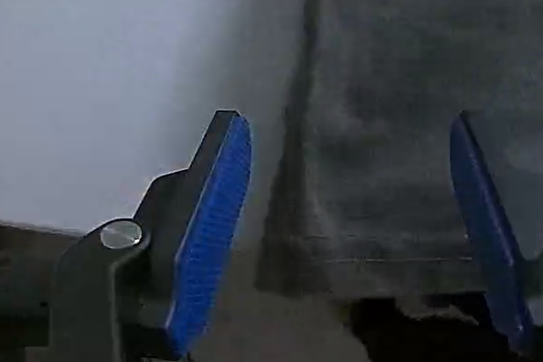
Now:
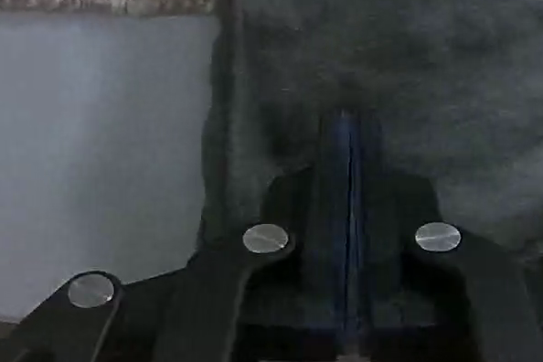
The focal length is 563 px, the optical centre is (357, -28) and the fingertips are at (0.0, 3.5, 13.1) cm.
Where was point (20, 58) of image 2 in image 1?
[127, 4]
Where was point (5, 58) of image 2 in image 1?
[114, 4]
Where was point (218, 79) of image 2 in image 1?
[305, 31]
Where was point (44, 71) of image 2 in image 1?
[149, 18]
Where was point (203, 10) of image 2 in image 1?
out of view
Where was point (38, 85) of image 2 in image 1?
[143, 29]
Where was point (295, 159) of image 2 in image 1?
[375, 110]
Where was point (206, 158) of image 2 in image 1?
[294, 102]
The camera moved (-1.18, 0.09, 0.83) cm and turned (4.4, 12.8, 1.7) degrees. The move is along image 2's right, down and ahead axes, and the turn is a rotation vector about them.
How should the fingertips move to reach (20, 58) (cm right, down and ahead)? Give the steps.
In image 1: (127, 4)
Lens distortion: too large to triangulate
Depth ≈ 13.0 cm
Right of the camera ≈ -9.0 cm
Down from the camera ≈ 2.3 cm
From the fingertips = (right, down, depth) - fingertips = (-9.0, 2.3, 13.0) - (0.0, 3.5, 13.1) = (-9.0, -1.2, -0.1) cm
Would closing now pinch that exact spot? no
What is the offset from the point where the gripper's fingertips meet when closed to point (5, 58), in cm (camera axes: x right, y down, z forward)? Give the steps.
In image 1: (114, 4)
Lens distortion: too large to triangulate
Depth ≈ 12.9 cm
Right of the camera ≈ -9.5 cm
Down from the camera ≈ 2.3 cm
From the fingertips = (right, down, depth) - fingertips = (-9.5, 2.3, 12.9) - (0.0, 3.5, 13.1) = (-9.5, -1.2, -0.2) cm
Would closing now pinch that exact spot? no
